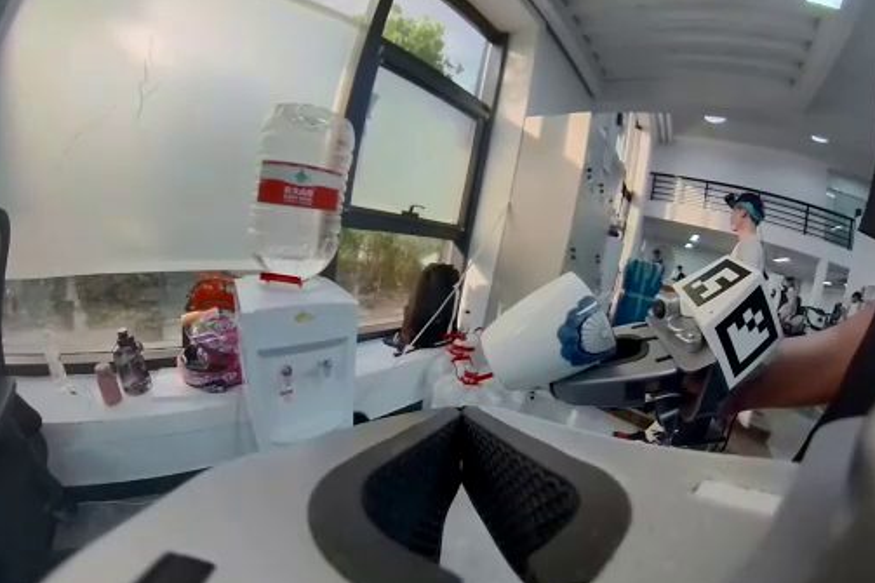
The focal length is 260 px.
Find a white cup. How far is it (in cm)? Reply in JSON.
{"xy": [555, 331], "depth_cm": 18.4}
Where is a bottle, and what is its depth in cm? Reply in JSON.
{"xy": [308, 143], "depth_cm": 53.7}
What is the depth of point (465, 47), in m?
1.500
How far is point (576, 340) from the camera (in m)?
0.177
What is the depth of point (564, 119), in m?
1.326
